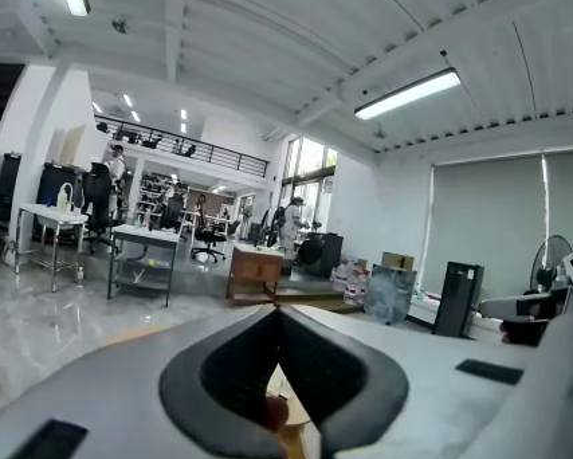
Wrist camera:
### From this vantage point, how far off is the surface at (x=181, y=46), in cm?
Roughly 159 centimetres.

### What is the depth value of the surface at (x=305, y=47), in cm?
Roughly 155 centimetres.

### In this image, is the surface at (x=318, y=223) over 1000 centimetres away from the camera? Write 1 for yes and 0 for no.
0

